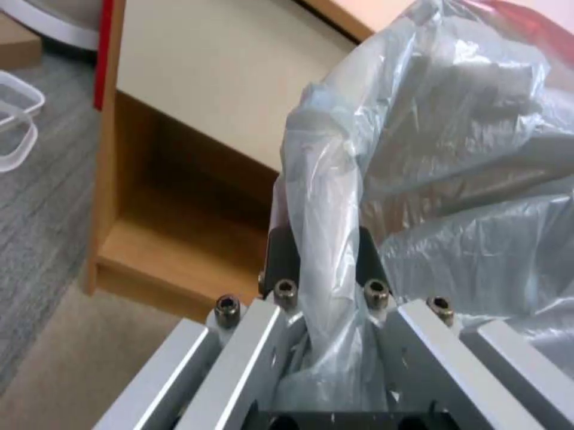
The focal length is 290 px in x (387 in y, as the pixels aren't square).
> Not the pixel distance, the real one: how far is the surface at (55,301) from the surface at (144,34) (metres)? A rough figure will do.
0.34 m
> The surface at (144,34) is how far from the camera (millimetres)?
310 mm
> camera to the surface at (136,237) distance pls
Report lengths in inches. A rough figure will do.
19 in
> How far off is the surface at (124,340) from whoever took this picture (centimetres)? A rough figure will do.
45 cm
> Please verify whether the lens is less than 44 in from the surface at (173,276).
yes
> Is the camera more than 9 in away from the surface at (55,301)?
yes
